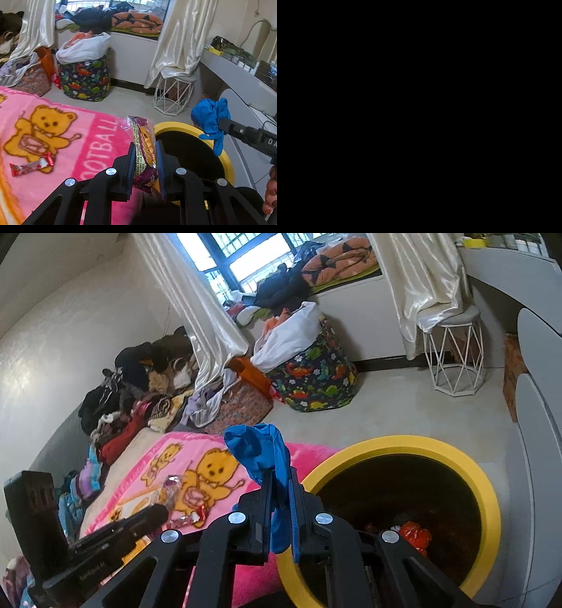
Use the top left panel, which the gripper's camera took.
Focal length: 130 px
From the camera, how far is the surface at 243,126?
A. 0.135 meters B. 0.078 meters
A
Let me know the depth of the blue glove at 209,117.
A. 0.504 meters B. 0.868 meters C. 0.293 meters D. 0.170 meters
D
How far into the scene is the surface at 240,52, counting from the camera?
A. 0.928 meters B. 1.784 meters C. 3.429 meters
A
